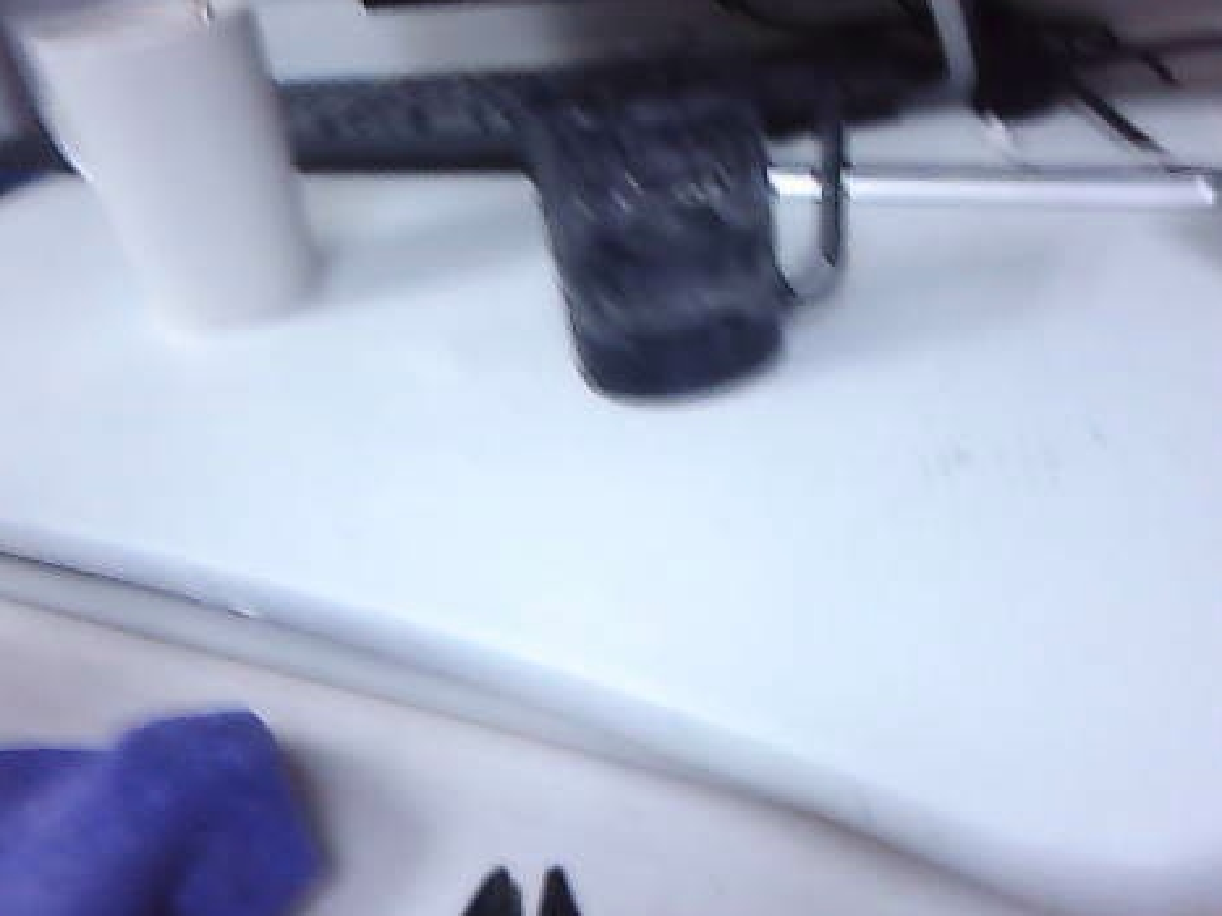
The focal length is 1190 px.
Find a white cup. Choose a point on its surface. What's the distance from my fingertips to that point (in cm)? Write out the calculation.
Where the fingertips would meet: pixel (529, 894), depth ≈ 9.6 cm
White cup: pixel (158, 95), depth ≈ 44.5 cm
Forward = object depth - fingertip depth = 44.5 - 9.6 = 34.9 cm
Right of the fingertips ≈ -17.1 cm
Down from the fingertips ≈ -16.2 cm
Distance = √(forward² + right² + down²) = √(34.9² + (-17.1)² + (-16.2)²) = 42.1 cm
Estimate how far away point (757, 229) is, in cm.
37.0
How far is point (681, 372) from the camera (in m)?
0.38
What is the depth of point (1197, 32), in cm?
56.4
